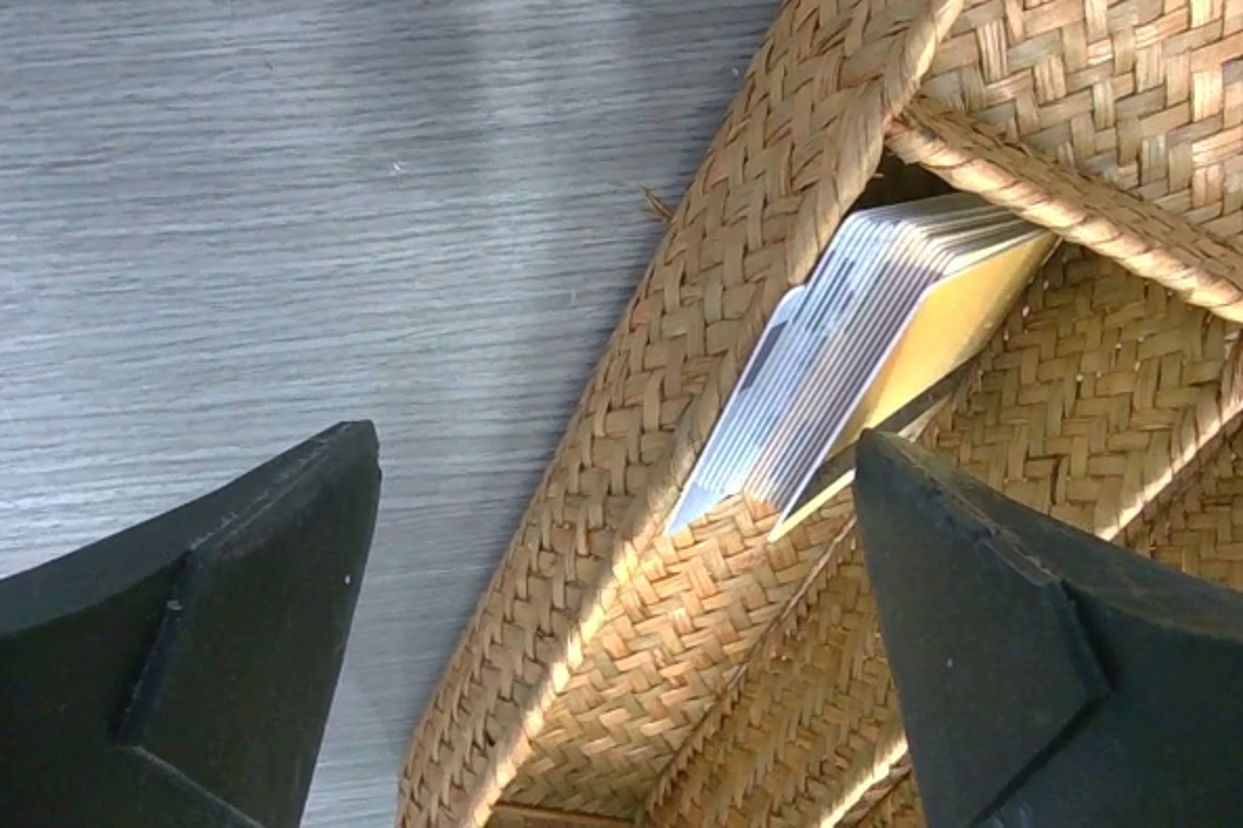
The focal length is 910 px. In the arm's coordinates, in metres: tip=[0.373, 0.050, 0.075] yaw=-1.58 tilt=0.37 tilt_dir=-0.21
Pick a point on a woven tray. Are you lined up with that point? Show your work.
Woven tray: pixel (1181, 11)
Spot straight below the gripper: (591, 281)
Gap right in the picture ≈ 0.118 m
Gap up in the picture ≈ 0.057 m
Picture right, in the arm's axes = (cos(yaw), sin(yaw)) = (cos(-1.58), sin(-1.58)) = (-0.009, -1.000)
Picture up, in the arm's axes = (-sin(yaw), cos(yaw)) = (1.000, -0.009)
Move = gap right · picture right + gap up · picture up = 0.118 · (-0.009, -1.000) + 0.057 · (1.000, -0.009) = (0.056, -0.119) m
Goal = tip + move = (0.373, 0.050) + (0.056, -0.119) = (0.429, -0.069) m
Distance to move = √(0.056² + (-0.119)²) = 0.132 m
Lined up (within 0.02 m)? 0.132 ≥ 0.02, so no
